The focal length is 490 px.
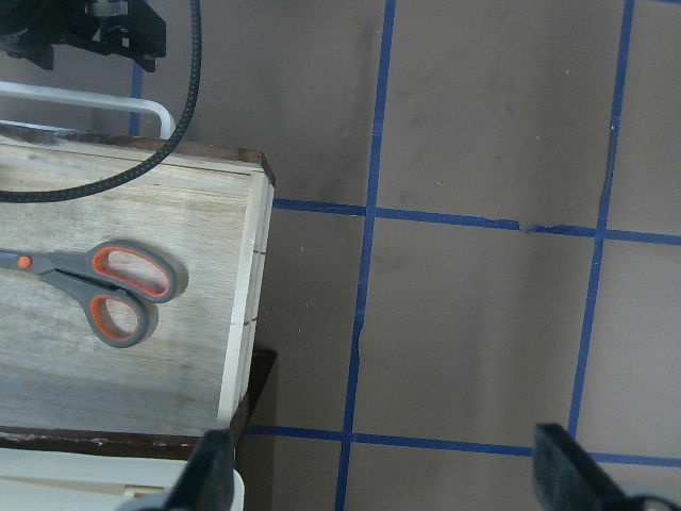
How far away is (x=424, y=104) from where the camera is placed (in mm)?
494

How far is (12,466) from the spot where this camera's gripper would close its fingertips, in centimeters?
25.1

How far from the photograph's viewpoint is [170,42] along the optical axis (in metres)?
0.488

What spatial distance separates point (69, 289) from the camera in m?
0.384

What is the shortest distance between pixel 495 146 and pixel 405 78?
11.3 cm

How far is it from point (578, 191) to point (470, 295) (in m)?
0.152

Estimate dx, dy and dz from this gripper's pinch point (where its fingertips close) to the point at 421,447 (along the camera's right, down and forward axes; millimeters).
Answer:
(73, 146, 368)

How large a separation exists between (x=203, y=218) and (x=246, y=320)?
9.6 cm

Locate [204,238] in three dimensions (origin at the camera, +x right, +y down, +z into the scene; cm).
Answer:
(-10.9, -1.5, 39.5)

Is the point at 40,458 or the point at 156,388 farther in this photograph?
the point at 156,388

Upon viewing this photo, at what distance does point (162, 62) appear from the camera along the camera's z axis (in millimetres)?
491

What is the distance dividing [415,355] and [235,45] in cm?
36.3

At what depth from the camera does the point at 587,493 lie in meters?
0.112

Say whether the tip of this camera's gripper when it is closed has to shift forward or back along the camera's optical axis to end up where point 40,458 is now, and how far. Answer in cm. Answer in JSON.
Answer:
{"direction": "forward", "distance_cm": 13.7}

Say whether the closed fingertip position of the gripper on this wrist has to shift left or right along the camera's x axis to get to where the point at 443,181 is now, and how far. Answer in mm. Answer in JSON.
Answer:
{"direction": "right", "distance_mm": 91}

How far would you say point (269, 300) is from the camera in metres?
0.513

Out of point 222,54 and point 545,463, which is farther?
point 222,54

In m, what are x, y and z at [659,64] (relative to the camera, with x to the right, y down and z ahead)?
(0.318, -0.193, 0.492)

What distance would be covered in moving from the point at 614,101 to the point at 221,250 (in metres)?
0.412

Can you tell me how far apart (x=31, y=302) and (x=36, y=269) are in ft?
0.088

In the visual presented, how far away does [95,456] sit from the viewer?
30.5 cm

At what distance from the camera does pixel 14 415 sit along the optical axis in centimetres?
38.6

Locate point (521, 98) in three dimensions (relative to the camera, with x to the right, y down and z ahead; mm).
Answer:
(180, -159, 494)

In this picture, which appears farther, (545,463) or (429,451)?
(429,451)

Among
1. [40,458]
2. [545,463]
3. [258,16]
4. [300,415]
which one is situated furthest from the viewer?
[300,415]

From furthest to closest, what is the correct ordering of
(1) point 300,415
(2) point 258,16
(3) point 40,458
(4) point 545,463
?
(1) point 300,415, (2) point 258,16, (3) point 40,458, (4) point 545,463

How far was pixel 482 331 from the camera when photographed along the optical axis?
1.695 feet
